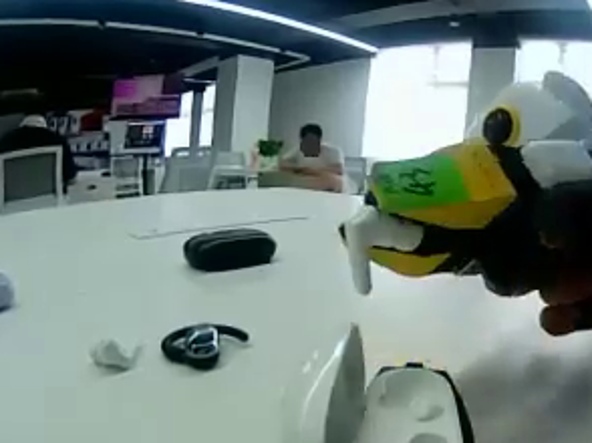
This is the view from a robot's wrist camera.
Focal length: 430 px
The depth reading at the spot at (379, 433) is 0.09 meters.
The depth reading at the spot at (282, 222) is 0.66 meters.
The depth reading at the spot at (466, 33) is 4.61 meters.
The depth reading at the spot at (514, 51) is 4.24 meters.
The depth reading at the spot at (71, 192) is 2.70 meters.
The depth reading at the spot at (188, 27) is 5.04 meters.
